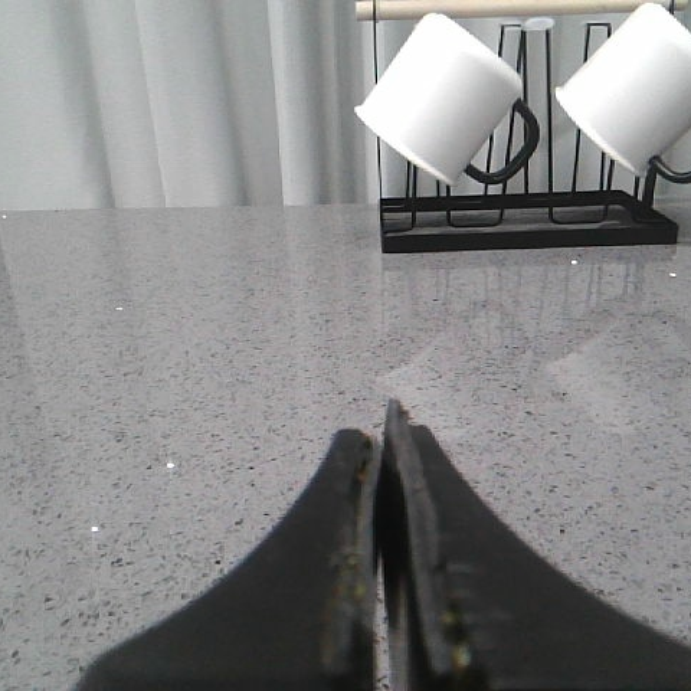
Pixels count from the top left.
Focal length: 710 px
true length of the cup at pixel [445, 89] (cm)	12.5
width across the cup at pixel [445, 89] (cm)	8.8
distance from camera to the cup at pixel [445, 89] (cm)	47.6
